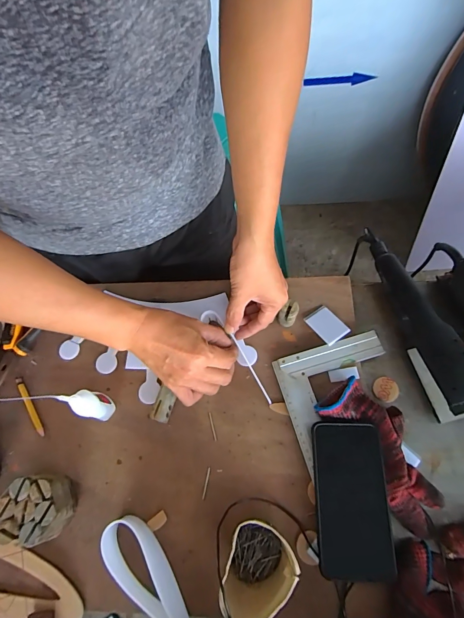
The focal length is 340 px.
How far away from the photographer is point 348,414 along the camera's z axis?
0.428 m

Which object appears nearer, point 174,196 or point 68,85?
point 68,85

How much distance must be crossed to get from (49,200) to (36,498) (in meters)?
0.334

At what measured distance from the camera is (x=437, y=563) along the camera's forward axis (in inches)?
15.61

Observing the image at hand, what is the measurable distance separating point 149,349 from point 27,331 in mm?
234

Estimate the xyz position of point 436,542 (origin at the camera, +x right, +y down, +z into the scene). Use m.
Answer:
(0.238, 0.271, 0.398)

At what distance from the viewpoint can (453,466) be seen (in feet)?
1.434

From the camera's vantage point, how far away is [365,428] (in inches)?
16.36

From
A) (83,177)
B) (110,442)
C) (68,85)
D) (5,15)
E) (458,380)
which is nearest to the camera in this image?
(5,15)

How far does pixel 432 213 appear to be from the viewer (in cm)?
112.9

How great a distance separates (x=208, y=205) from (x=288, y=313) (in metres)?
0.197

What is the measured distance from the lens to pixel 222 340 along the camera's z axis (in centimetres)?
45.9

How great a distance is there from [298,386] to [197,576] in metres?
0.250

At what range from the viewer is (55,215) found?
1.201 ft

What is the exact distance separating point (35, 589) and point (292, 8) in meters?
0.669

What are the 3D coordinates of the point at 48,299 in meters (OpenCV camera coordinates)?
(-0.180, -0.009, 0.338)

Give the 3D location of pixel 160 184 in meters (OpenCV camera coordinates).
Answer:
(-0.083, -0.144, 0.397)

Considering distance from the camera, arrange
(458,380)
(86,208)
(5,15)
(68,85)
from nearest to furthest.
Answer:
(5,15) < (68,85) < (86,208) < (458,380)

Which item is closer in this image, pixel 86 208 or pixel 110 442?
pixel 86 208

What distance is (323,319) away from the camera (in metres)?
0.496

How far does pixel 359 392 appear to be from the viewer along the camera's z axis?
0.448 m

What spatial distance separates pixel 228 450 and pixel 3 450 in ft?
1.002

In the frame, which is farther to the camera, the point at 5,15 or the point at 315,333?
the point at 315,333
